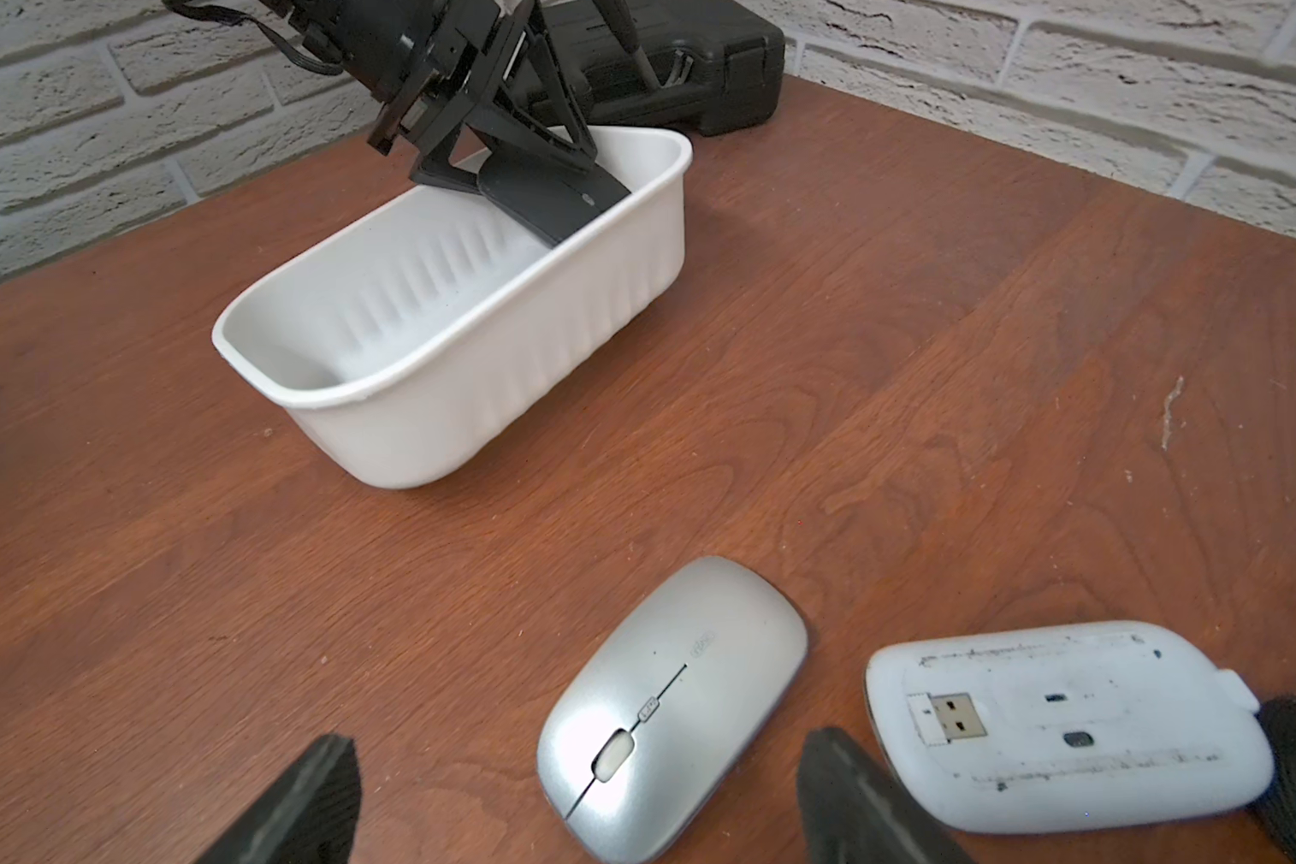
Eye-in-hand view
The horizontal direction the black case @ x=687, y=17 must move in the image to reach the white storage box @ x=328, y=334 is left.
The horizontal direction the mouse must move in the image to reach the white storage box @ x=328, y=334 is left.
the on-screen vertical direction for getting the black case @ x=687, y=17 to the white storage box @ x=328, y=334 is down
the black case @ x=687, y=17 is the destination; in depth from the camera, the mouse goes farther
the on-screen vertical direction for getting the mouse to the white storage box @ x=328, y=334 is up
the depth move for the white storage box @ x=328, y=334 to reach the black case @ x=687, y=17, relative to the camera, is farther
